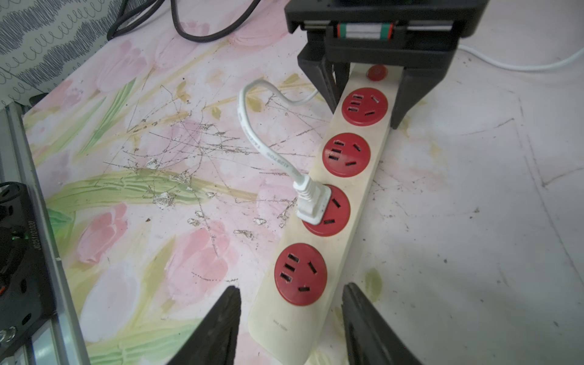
can u tell if the power strip near (344, 181) is left or right of gripper
Right
How much approach distance remains between the fingertips and the power strip near (344, 181)?
8.0 cm
